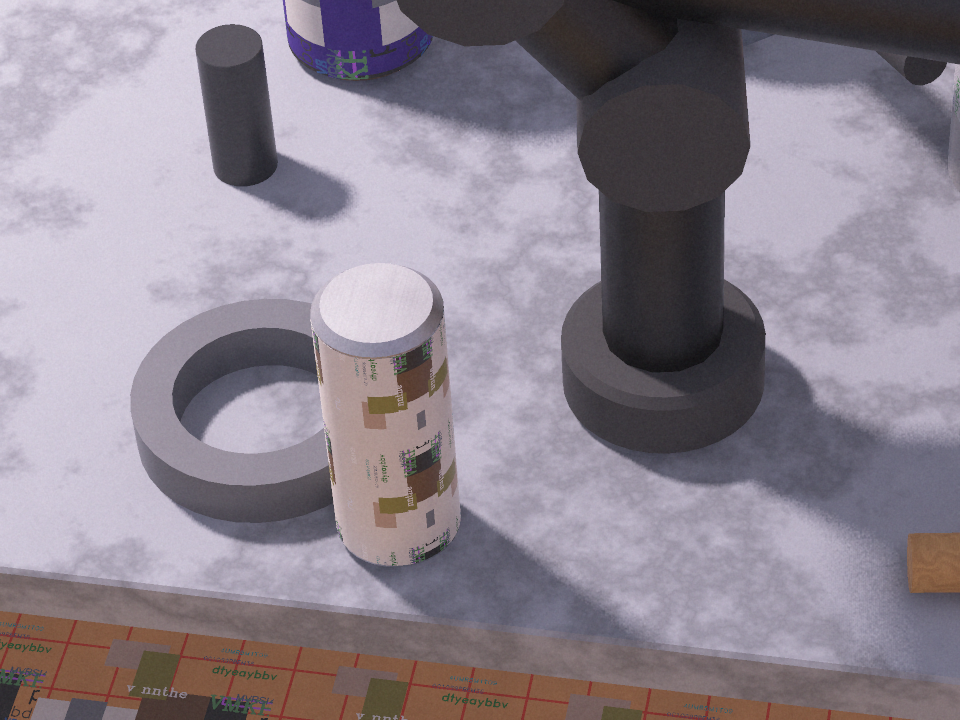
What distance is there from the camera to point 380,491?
1.243 meters

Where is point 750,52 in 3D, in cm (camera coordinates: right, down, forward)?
(13.4, -15.2, 150.4)

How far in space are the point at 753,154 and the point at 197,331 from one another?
0.288 m

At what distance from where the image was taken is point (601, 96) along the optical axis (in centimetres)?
118.8

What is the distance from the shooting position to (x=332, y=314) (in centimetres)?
119.9

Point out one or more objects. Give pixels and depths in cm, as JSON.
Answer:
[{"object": "can", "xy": [387, 413], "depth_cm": 121.0}]

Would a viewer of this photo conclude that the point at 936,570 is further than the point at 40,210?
No

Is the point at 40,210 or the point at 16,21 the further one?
the point at 16,21

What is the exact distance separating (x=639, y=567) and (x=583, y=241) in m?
0.201

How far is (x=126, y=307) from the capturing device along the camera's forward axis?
4.592 ft

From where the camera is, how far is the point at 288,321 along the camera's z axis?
4.442 ft

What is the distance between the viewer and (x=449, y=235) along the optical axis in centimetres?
142.3

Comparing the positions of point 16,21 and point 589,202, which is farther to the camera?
point 16,21

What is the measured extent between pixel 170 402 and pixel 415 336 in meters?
0.174

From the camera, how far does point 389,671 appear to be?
2.062 metres

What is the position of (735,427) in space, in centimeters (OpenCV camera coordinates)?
(11.1, 2.9, 131.9)

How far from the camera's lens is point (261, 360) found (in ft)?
4.483

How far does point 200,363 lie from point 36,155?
0.186 meters
